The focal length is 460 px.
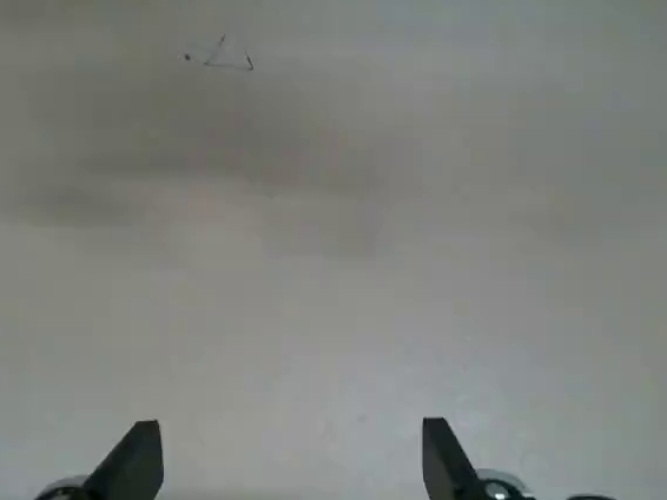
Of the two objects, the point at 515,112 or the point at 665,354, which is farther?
the point at 665,354

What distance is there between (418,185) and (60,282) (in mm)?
182

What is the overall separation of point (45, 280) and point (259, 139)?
0.12m

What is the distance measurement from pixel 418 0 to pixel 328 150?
0.08 meters

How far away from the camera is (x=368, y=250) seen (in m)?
0.23

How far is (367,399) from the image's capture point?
23.8 cm

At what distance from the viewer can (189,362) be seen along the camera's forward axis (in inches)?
8.98

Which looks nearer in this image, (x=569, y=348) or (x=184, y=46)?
(x=184, y=46)

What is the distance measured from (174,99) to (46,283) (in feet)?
0.36

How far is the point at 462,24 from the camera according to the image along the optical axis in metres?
0.22

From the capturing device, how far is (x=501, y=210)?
0.755 feet

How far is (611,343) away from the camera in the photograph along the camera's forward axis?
24.4 cm

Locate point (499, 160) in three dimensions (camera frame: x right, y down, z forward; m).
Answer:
(0.081, -0.044, 0.227)

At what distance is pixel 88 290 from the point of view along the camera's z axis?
22.0cm

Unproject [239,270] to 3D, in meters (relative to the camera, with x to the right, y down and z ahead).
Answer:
(-0.046, 0.010, 0.224)

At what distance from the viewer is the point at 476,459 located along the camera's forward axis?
0.25 meters

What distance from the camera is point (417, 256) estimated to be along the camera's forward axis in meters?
0.23

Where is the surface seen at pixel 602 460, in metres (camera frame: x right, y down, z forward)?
(0.150, 0.117, 0.253)

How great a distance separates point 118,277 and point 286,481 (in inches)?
5.46

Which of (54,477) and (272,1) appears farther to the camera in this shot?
(54,477)

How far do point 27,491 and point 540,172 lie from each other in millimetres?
311
